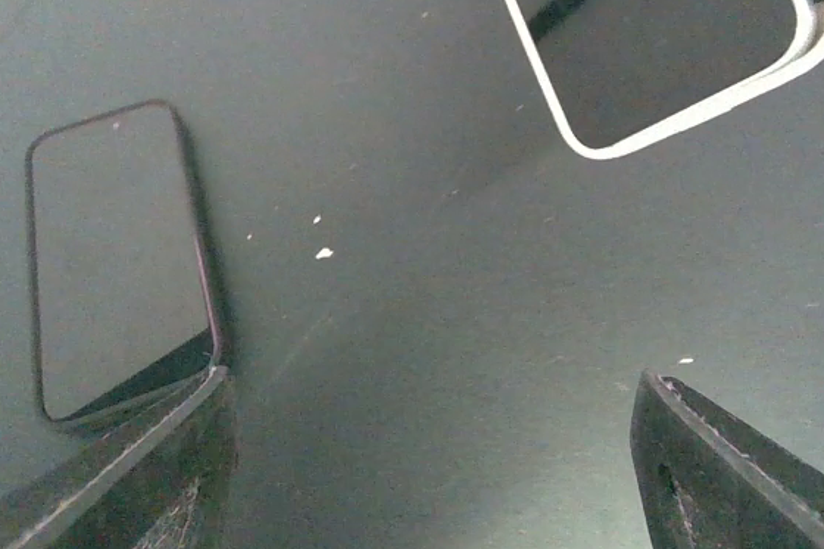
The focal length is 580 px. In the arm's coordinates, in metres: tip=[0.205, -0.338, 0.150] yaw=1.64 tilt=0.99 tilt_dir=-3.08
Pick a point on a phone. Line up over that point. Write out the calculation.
Phone: pixel (125, 321)
Spot straight below the gripper: (434, 489)
Error right in the image ≈ -0.127 m
Error up in the image ≈ 0.060 m
Image right, in the arm's axes = (cos(yaw), sin(yaw)) = (cos(1.64), sin(1.64)) = (-0.069, 0.998)
Image up, in the arm's axes = (-sin(yaw), cos(yaw)) = (-0.998, -0.069)
Move = error right × image right + error up × image up = -0.127 × (-0.069, 0.998) + 0.060 × (-0.998, -0.069) = (-0.051, -0.131) m
New position = tip + move = (0.205, -0.338) + (-0.051, -0.131) = (0.154, -0.469) m
Distance to move = √((-0.051)² + (-0.131)²) = 0.141 m
Lined up before moving (within 0.02 m)? 0.141 ≥ 0.02, so no
